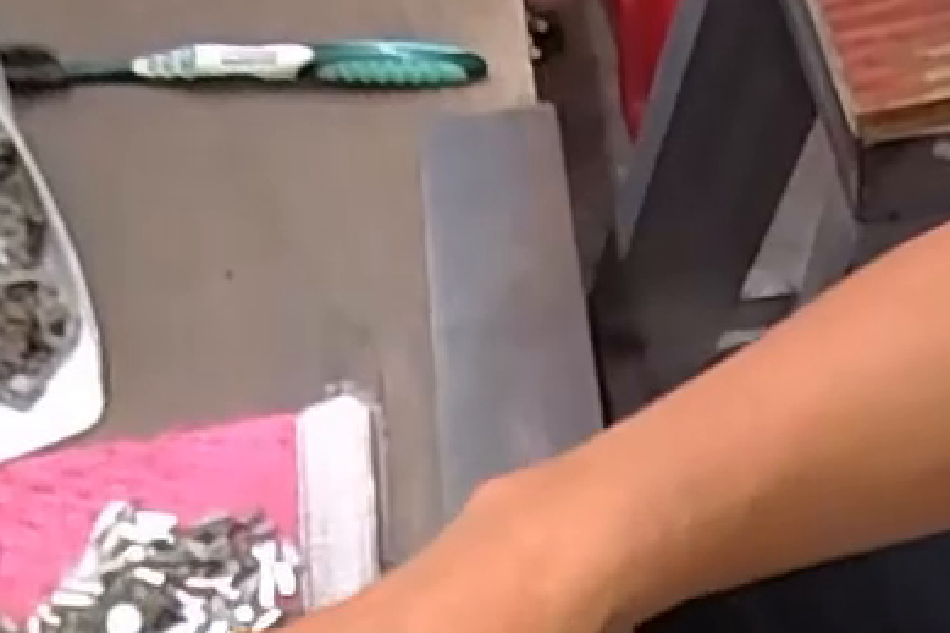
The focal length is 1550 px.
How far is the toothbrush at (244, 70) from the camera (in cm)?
57.5
